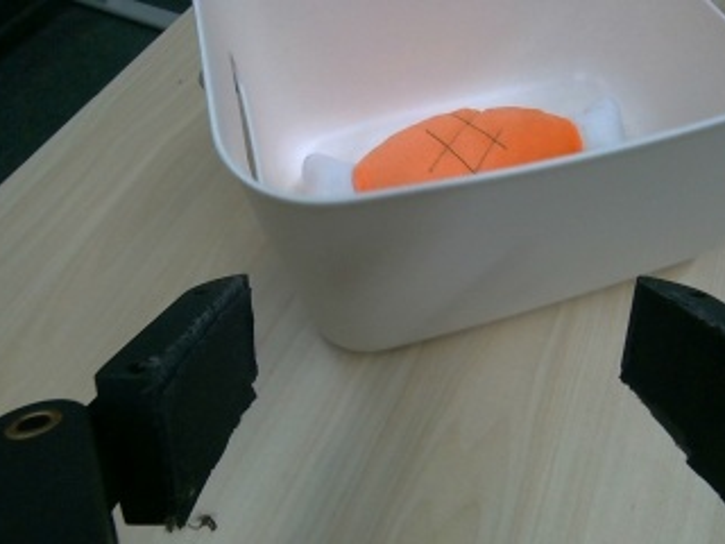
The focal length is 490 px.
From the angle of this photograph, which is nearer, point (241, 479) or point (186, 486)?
point (186, 486)

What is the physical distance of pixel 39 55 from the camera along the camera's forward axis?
1630 mm

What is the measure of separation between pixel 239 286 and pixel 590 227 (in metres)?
0.141

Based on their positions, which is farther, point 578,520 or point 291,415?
point 291,415

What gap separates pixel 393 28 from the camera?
0.295 m

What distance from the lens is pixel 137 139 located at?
363mm

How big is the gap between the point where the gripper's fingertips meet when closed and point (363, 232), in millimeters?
45

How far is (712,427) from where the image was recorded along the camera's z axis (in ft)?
0.239

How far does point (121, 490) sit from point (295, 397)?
7.53 inches

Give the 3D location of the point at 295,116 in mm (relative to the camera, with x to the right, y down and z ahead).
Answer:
(-42, -100, 319)

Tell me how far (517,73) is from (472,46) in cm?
4.2

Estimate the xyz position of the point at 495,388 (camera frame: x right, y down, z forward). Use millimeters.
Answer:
(68, 60, 249)

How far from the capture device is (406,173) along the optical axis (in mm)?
262

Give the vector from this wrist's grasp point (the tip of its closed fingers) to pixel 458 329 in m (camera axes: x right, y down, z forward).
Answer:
(0.035, 0.024, 0.153)

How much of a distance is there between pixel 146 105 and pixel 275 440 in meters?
0.274

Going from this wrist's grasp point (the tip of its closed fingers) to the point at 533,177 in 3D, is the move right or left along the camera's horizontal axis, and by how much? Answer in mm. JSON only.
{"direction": "right", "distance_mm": 32}

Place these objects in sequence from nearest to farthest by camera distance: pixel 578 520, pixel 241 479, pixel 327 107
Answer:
pixel 578 520 < pixel 241 479 < pixel 327 107

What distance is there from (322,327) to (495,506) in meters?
0.115

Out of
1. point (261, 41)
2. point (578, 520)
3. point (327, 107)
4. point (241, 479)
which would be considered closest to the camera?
point (578, 520)

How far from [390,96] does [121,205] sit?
0.192 m

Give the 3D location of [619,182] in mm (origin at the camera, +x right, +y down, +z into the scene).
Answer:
(84, -29, 154)

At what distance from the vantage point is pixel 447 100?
33.6cm

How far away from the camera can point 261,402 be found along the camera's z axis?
26.0 centimetres

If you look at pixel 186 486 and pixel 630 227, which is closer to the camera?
pixel 186 486

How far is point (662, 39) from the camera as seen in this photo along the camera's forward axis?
0.280m

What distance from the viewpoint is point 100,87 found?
5.020 feet

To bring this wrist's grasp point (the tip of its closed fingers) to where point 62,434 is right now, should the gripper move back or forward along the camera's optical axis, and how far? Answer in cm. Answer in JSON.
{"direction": "back", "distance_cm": 5.1}
